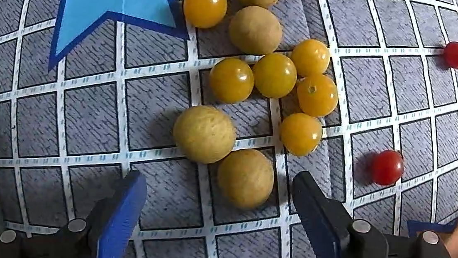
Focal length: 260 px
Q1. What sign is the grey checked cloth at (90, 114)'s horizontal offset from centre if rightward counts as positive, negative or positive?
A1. Negative.

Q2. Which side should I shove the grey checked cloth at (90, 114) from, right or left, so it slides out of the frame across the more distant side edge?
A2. Left.

